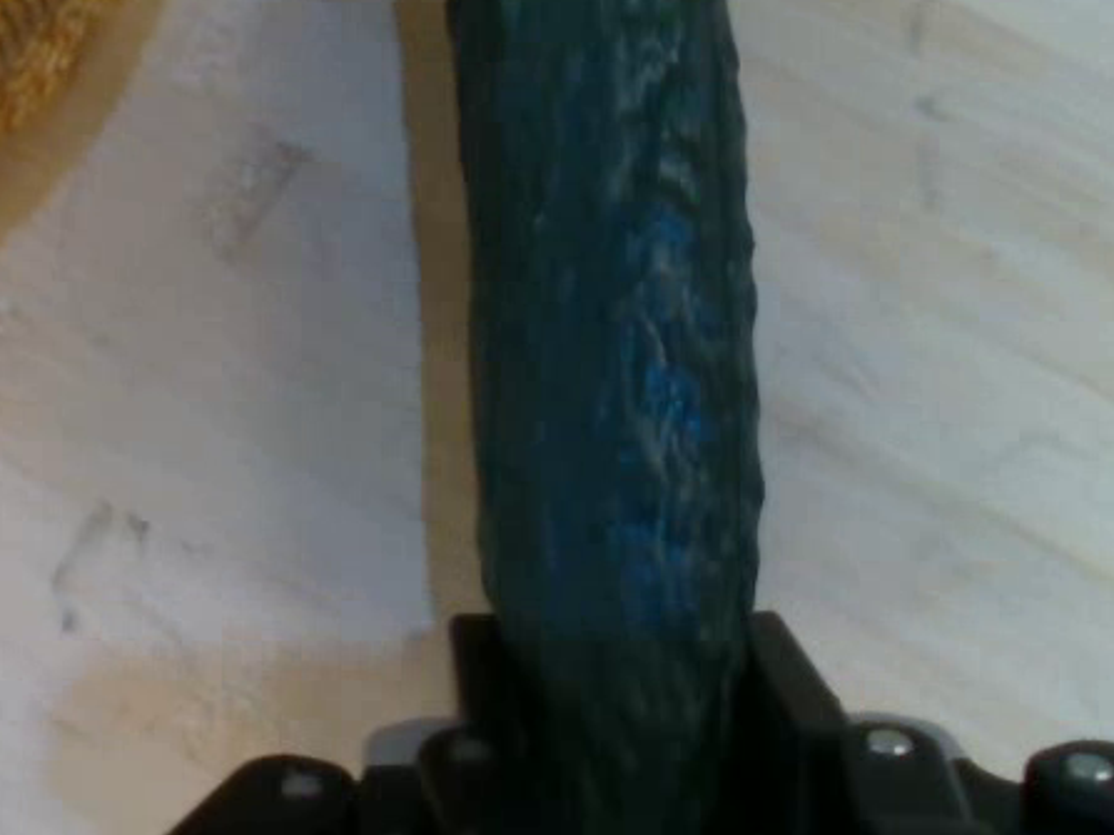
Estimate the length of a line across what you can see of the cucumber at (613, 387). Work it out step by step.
True span ≈ 3.1 cm
Edge pixels: (473, 396), (754, 379)
Span in the image = sqrt((754 - 473)^2 + (396 - 379)^2) = 282 px
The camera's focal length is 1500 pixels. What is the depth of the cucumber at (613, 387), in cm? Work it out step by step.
Distance from the camera = focal length * true span / span in the image = 1500 * 3.1 / 282 = 16.5 cm
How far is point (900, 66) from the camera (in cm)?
24.9
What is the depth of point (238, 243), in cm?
25.5
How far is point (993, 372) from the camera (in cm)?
23.7
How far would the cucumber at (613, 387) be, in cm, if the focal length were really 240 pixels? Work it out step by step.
Distance from the camera = focal length * true span / span in the image = 240 * 3.1 / 282 = 2.6 cm
